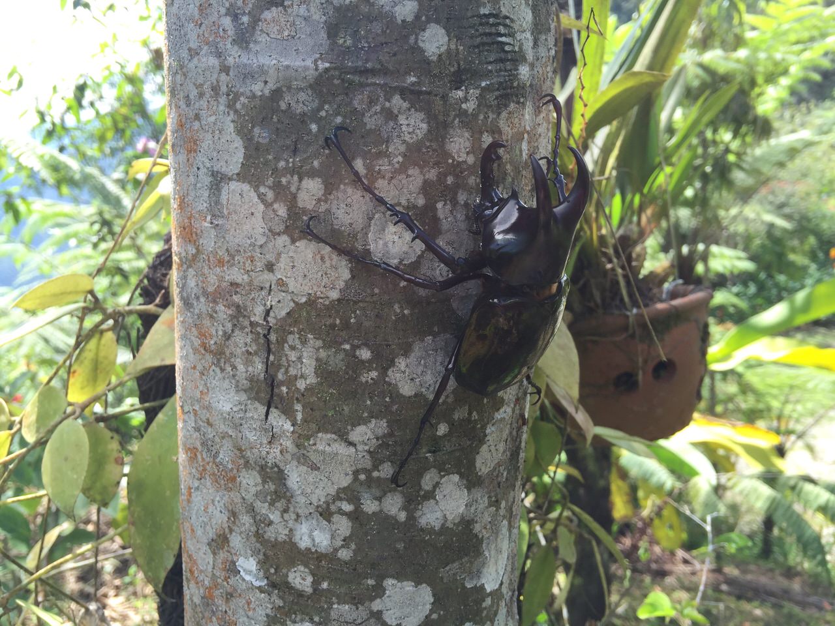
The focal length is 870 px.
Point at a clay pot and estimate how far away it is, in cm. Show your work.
Position in the image: (640, 366)
Endpoints: (595, 424), (707, 289)
Size in pixels = √((707 − 595)² + (424 − 289)²) = 175 px
Actual size ≈ 12.1 cm
Depth = focal length × actual size / size in pixels = 870 × 12.1 / 175 = 60.2 cm
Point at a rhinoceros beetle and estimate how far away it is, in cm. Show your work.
Position in the image: (500, 270)
Endpoints: (402, 484), (543, 97)
Size in pixels = √((543 − 402)² + (484 − 97)²) = 412 px
Actual size ≈ 13.9 cm
Depth = focal length × actual size / size in pixels = 870 × 13.9 / 412 = 29.4 cm
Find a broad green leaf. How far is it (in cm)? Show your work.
Position in the image: (156, 497)
Endpoints: (154, 589), (171, 398)
Size in pixels = √((171 − 154)² + (589 − 398)²) = 192 px
Actual size ≈ 8.7 cm
Depth = focal length × actual size / size in pixels = 870 × 8.7 / 192 = 39.4 cm
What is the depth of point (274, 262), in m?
0.28
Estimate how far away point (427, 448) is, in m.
0.28
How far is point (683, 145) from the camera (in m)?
0.64
